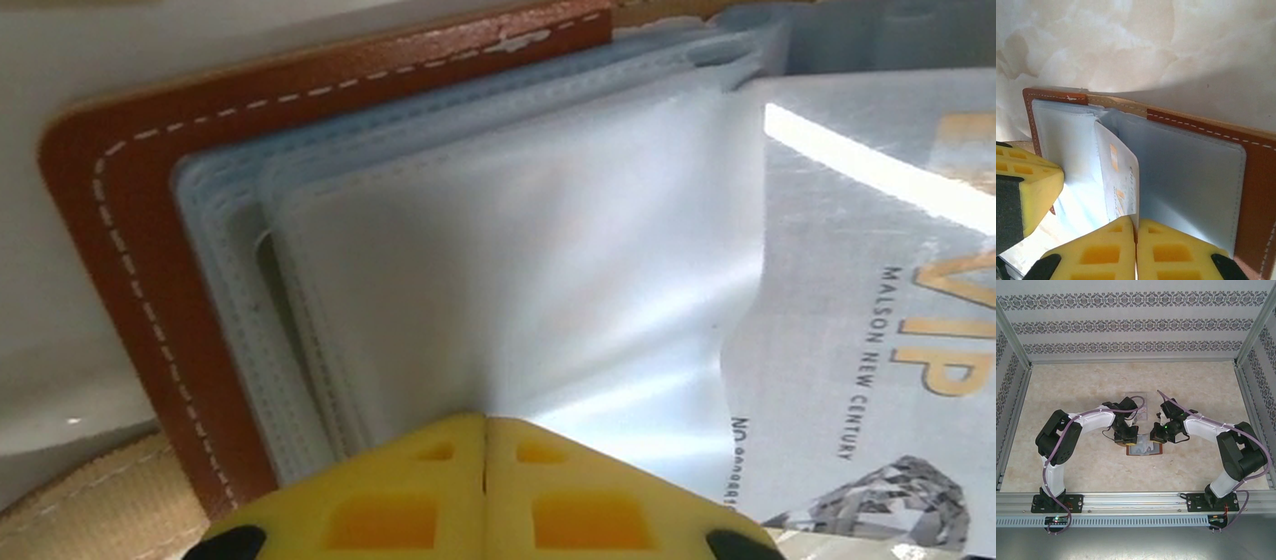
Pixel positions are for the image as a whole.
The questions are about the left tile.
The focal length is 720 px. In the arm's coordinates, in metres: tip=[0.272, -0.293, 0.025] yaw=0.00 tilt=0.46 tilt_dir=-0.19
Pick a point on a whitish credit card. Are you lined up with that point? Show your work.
Whitish credit card: pixel (899, 295)
Spot straight below the gripper: (450, 392)
Error right in the picture ≈ 0.051 m
Error up in the picture ≈ 0.019 m
Picture right, in the arm's axes = (cos(yaw), sin(yaw)) = (cos(0.00), sin(0.00)) = (1.000, 0.000)
Picture up, in the arm's axes = (-sin(yaw), cos(yaw)) = (0.000, 1.000)
Move = error right × picture right + error up × picture up = 0.051 × (1.000, 0.000) + 0.019 × (0.000, 1.000) = (0.051, 0.019) m
New position = tip + move = (0.272, -0.293) + (0.051, 0.019) = (0.323, -0.274) m
Distance to move = √(0.051² + 0.019²) = 0.054 m
Lined up (within 0.02 m)? 0.054 ≥ 0.02, so no
